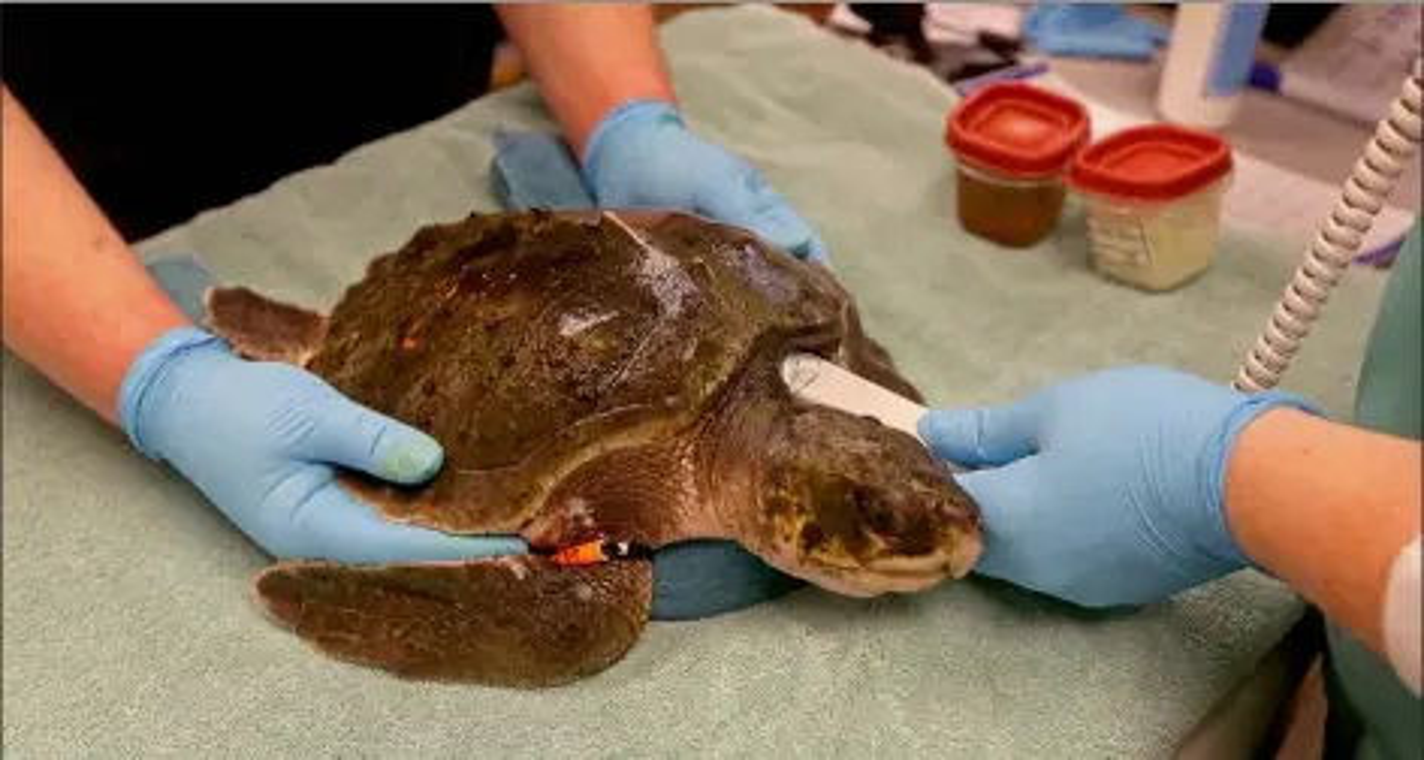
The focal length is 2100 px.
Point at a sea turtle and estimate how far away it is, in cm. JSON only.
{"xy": [598, 435], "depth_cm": 96.5}
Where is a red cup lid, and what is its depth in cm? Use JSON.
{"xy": [1150, 161], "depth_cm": 122.7}
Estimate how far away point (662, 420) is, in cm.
96.6
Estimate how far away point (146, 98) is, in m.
1.35
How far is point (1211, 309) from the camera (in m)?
1.21
